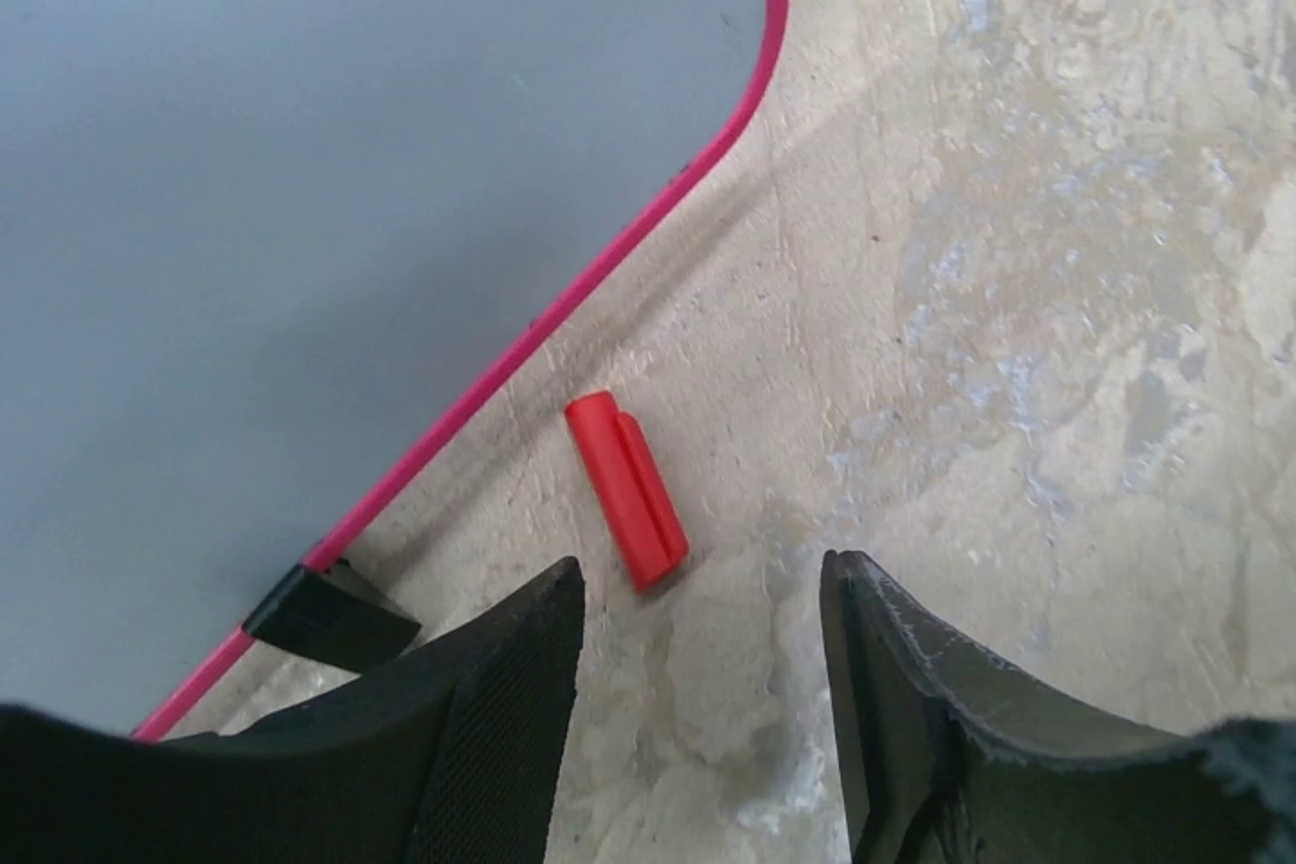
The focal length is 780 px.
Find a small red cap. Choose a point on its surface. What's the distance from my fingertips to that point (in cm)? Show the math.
Where the fingertips would meet: at (715, 566), depth ≈ 14.8 cm
Small red cap: at (603, 431), depth ≈ 15.9 cm
Ahead = object depth - fingertip depth = 15.9 - 14.8 = 1.1 cm
Right of the fingertips ≈ -2.3 cm
Down from the fingertips ≈ -2.6 cm
Distance = √(ahead² + right² + down²) = √(1.1² + (-2.3)² + (-2.6)²) = 3.6 cm
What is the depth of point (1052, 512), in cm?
18.5
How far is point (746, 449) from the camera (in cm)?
17.3
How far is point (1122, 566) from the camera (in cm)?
18.7
